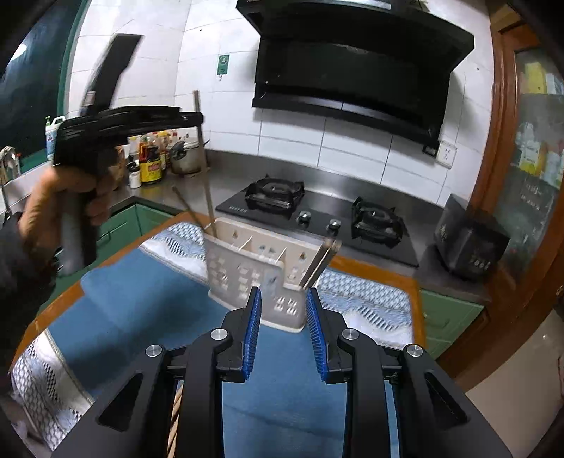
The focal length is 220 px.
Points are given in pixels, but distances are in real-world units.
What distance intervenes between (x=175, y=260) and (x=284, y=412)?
0.396m

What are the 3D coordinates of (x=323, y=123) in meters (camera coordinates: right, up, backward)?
(0.203, 0.552, -0.915)

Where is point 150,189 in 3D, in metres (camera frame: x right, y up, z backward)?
(-0.615, 0.236, -0.874)

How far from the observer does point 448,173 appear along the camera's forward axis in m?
0.795

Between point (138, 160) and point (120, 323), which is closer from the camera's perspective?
point (120, 323)

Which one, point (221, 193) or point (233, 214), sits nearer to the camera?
point (233, 214)

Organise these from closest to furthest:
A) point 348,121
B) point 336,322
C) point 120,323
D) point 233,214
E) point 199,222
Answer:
point 336,322, point 120,323, point 199,222, point 233,214, point 348,121

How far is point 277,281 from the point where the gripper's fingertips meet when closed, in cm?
17.4

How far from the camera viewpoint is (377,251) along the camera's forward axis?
0.660 metres

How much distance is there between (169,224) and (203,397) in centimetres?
66.6

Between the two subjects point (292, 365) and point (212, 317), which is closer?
point (292, 365)

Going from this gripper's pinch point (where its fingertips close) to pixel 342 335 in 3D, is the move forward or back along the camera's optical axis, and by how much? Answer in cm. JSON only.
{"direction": "back", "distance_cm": 5.4}

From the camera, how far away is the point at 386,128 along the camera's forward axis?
776mm

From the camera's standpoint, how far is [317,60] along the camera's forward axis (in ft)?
2.270

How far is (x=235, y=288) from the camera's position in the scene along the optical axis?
0.346 meters

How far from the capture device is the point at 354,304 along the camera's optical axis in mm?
413

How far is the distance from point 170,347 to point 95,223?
23.7 cm

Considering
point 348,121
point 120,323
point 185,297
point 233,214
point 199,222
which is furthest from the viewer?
point 348,121

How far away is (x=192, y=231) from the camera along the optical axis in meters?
0.577

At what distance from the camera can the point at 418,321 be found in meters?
0.394

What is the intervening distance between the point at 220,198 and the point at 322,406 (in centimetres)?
79.4

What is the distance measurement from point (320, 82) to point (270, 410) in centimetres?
106.6

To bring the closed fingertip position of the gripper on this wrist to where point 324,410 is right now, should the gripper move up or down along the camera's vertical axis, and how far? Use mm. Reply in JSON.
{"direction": "down", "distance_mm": 200}

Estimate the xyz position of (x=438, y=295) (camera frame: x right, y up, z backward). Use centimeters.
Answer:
(51.3, -18.3, -55.5)

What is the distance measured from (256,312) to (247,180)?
41.33 inches

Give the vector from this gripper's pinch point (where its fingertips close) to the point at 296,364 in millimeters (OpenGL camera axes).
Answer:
(23, -158, -169)

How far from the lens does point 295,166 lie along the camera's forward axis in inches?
41.11
